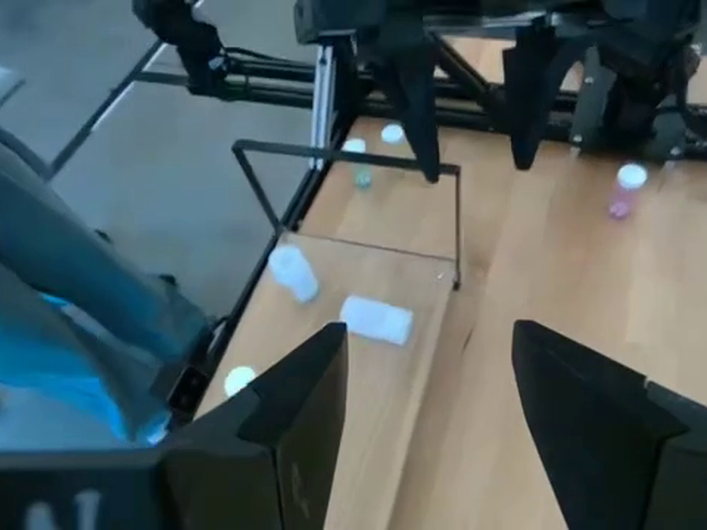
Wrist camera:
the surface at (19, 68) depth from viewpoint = 265 cm
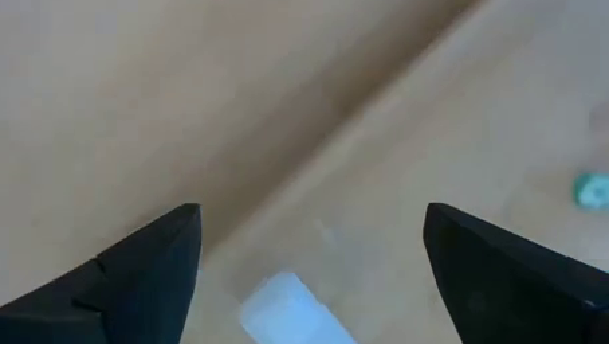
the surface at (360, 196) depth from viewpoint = 22 cm
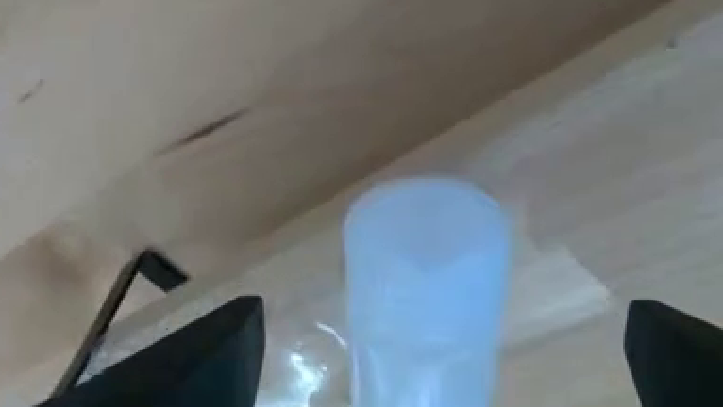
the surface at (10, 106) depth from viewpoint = 19 cm
